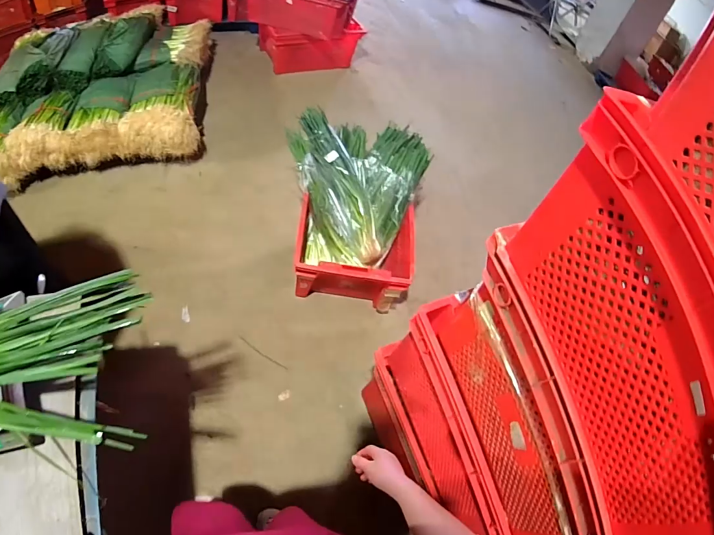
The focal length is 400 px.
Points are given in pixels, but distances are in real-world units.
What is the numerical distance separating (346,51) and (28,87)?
1979 mm

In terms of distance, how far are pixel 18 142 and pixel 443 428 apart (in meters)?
2.065

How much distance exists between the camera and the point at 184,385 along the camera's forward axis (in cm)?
130.1

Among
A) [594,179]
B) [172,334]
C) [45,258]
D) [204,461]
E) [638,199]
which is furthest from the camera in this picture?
[172,334]

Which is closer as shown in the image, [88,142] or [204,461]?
[204,461]

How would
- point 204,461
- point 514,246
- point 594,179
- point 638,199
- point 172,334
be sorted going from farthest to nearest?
point 172,334
point 204,461
point 514,246
point 594,179
point 638,199

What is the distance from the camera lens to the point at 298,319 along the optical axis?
5.169ft

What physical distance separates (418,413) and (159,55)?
2165mm

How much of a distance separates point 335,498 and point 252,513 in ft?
0.988

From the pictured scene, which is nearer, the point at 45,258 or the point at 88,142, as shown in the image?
the point at 45,258

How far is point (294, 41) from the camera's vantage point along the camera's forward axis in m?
2.172

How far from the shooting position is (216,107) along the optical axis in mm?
2097

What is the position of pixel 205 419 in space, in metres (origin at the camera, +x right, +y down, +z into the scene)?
(-0.543, 0.552, 1.298)

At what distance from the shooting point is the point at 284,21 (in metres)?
2.061

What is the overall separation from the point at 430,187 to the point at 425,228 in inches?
15.34

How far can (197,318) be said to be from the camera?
4.857ft

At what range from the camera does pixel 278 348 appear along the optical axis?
1486mm

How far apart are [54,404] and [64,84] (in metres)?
1.793

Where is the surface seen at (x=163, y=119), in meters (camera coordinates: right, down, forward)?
(-0.829, -0.679, 1.534)

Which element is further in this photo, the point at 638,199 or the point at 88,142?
the point at 88,142

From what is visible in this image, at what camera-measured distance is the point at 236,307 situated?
5.090 feet

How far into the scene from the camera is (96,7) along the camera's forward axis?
203.0 centimetres

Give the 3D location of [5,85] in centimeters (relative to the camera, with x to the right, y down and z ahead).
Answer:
(-179.4, -105.0, 132.5)
